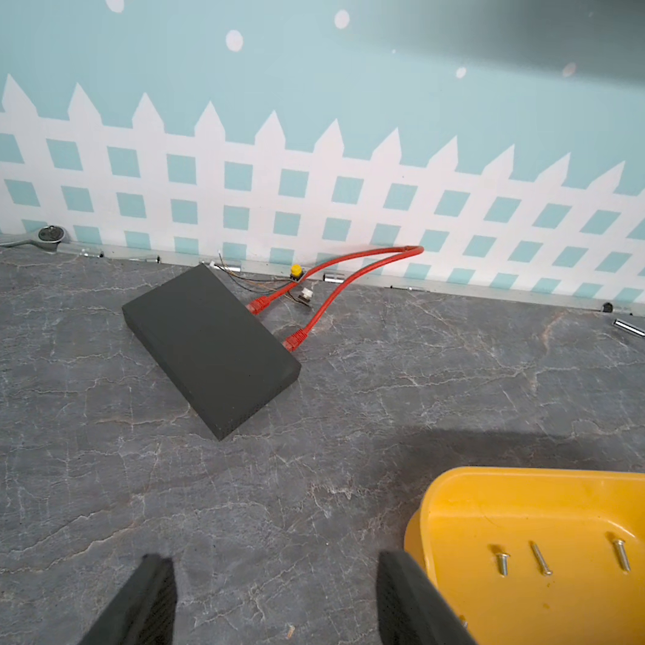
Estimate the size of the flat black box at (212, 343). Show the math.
Physical span ~ 16.1 cm
Edge pixels: (164, 283), (263, 407)
Apparent span = sqrt((263 - 164)**2 + (407 - 283)**2) = 159 px
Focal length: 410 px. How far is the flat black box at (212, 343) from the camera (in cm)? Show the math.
Depth = focal length * physical span / apparent span = 410 * 16.1 / 159 = 41.5 cm
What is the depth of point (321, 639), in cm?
29.3
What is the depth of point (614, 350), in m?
0.49
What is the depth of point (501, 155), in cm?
41.4
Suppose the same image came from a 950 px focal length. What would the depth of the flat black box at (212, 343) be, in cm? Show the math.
Depth = focal length * physical span / apparent span = 950 * 16.1 / 159 = 96.2 cm
